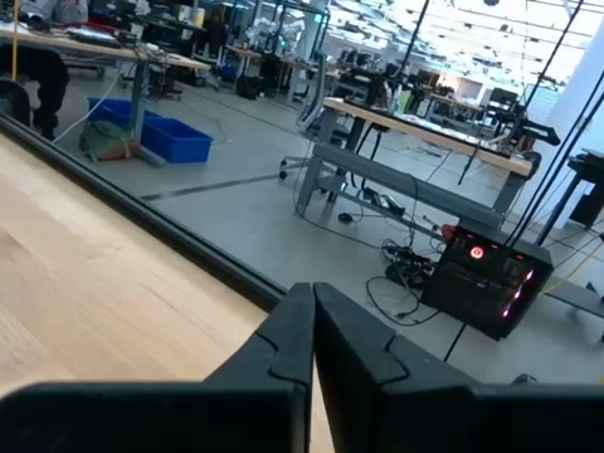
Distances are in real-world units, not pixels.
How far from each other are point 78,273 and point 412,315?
1978 millimetres

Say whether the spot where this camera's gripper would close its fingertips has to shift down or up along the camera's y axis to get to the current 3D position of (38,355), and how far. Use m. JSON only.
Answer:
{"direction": "down", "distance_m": 0.061}

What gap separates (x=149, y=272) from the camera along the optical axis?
0.352 metres

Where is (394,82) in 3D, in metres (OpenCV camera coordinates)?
(0.585, -0.920, 2.649)

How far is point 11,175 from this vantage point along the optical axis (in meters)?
0.432

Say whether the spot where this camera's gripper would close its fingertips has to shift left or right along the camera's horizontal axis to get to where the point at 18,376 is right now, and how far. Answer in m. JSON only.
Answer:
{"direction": "left", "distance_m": 0.168}

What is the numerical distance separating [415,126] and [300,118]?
4.910 feet

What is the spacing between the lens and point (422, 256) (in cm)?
264.9

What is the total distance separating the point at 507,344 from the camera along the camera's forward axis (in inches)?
84.23

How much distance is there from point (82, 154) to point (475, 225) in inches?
100.30

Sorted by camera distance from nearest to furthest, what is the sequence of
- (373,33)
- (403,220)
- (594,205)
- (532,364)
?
(532,364) < (403,220) < (594,205) < (373,33)

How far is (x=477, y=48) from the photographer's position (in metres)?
4.121

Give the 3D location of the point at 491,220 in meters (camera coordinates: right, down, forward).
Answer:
(1.038, -0.030, 2.317)

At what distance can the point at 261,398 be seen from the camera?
1.34 inches

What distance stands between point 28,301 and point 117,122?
3212 mm

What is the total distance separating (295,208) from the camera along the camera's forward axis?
2.981m

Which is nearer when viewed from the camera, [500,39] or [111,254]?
[111,254]

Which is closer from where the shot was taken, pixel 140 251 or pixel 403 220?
pixel 140 251

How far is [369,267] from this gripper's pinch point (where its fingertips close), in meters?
2.400

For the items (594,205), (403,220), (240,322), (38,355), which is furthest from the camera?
(594,205)

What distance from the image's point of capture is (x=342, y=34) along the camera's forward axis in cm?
471.6

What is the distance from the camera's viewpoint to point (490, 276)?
214.3 centimetres

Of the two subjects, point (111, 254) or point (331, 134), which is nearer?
point (111, 254)

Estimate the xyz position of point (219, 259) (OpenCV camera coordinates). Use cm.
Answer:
(-7.8, 3.1, 37.8)

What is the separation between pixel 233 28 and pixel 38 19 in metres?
3.506

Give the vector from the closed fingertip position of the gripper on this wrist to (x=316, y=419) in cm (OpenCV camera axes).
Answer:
(0.7, 10.7, 15.7)

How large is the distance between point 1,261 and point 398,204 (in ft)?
9.133
